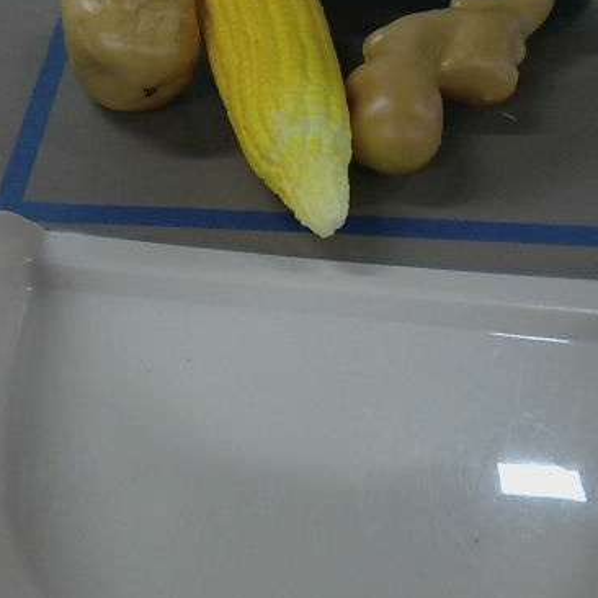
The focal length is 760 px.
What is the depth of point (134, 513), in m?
0.217
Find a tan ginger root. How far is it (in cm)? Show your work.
Position in the image: (459, 53)
Opposite edges: (407, 15), (479, 104)
Size in the image = sqrt((479 - 407)^2 + (104 - 15)^2) = 114 px
True size: about 4.6 cm
Depth = focal length * true size / size in the image = 760 * 4.6 / 114 = 30.7 cm
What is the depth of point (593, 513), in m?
0.216
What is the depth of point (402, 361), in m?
0.245
